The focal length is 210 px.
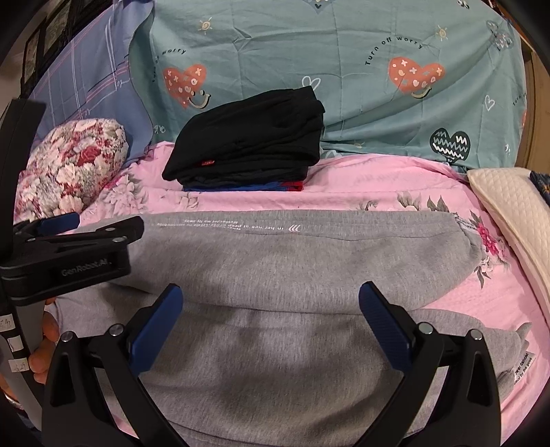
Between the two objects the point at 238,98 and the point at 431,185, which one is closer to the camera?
the point at 431,185

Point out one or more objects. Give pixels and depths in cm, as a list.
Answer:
- teal heart-print sheet [309, 45]: 34.4 cm
- folded grey fleece pants [275, 275]: 19.8 cm
- pink floral bedspread [378, 196]: 31.8 cm

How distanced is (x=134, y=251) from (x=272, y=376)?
212mm

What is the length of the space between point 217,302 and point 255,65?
497 millimetres

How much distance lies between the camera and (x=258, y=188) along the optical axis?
0.347 metres

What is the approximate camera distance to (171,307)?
89 millimetres

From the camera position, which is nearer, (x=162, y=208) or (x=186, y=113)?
(x=162, y=208)

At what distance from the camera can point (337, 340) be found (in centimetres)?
16.3

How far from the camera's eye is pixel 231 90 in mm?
445

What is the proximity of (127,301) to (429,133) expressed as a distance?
2.309 feet

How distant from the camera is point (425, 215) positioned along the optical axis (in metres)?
0.278

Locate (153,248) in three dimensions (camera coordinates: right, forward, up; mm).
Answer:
(-145, 228, -28)

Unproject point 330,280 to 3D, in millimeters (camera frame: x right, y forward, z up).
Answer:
(56, 196, -54)

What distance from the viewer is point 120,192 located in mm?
412

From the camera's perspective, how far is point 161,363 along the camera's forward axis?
0.454 ft

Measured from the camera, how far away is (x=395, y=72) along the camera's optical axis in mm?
329

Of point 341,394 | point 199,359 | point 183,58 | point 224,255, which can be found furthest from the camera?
point 183,58

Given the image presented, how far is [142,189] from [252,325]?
0.387 meters
